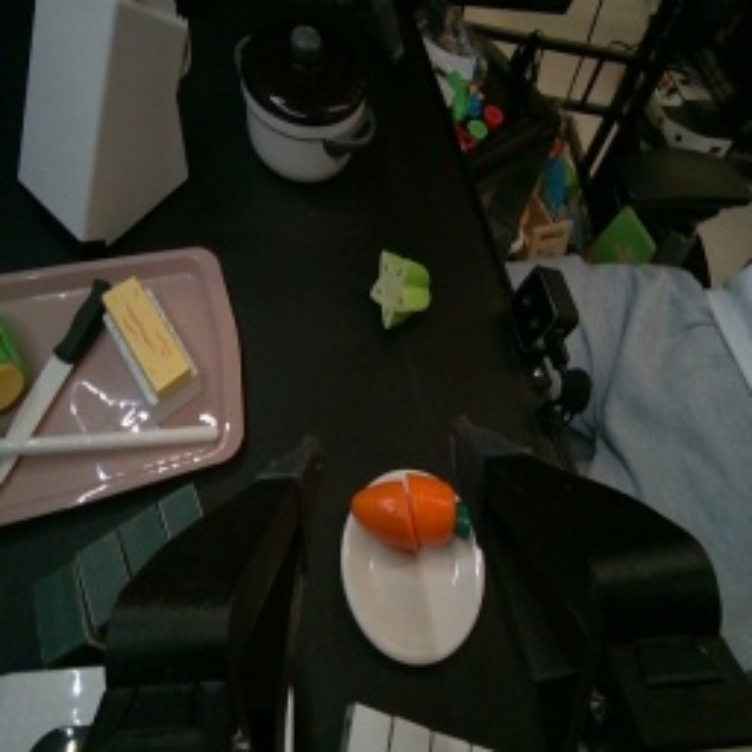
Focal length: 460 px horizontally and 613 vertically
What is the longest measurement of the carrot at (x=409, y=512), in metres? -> ~0.056 metres
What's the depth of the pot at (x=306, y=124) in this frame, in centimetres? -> ~32.5 centimetres
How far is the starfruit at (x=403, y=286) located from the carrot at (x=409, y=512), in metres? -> ~0.121 metres
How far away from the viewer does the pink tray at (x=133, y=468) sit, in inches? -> ~10.0 inches
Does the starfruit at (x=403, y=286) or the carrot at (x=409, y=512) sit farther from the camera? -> The starfruit
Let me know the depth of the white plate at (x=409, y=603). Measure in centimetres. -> ~25.1 centimetres
